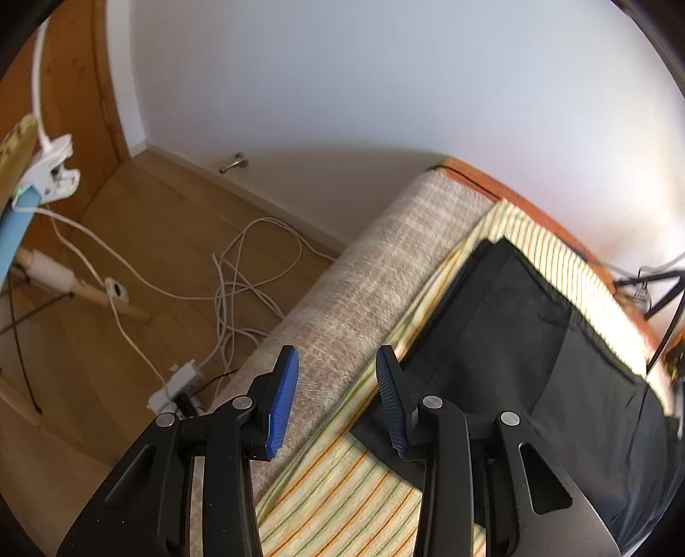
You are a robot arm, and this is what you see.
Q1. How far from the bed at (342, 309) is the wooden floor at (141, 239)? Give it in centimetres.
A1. 73.8 centimetres

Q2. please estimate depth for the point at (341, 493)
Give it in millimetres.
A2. 102 millimetres

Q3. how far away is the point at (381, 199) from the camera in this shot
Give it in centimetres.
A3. 48.3 centimetres

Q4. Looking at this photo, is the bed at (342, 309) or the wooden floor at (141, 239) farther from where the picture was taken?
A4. the wooden floor

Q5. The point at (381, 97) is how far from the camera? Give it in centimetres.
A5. 33.6 centimetres

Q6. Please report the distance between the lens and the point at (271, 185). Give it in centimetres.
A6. 62.9 centimetres

